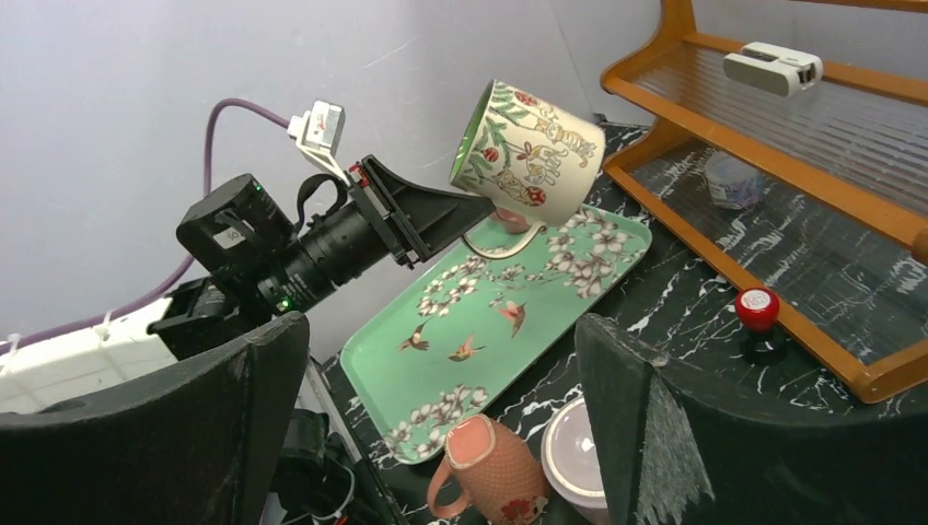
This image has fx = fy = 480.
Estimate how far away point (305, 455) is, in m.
0.50
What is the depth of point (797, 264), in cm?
51.4
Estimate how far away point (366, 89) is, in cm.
73.7
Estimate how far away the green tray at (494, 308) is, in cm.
71.3
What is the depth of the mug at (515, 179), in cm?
41.8
